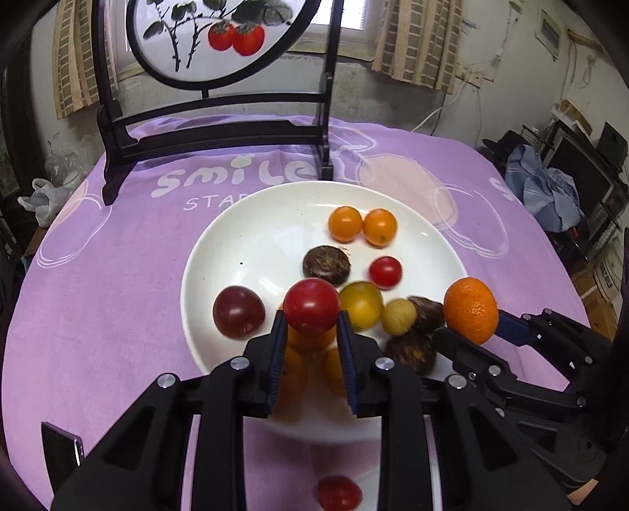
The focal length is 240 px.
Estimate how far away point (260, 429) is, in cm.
14.0
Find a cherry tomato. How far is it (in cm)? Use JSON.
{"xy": [311, 304], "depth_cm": 10.8}
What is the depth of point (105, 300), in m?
0.179
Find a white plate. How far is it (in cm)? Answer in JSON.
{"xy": [256, 245], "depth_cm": 23.5}
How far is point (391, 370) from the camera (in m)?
0.074
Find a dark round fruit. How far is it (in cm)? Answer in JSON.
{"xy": [328, 263], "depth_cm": 20.2}
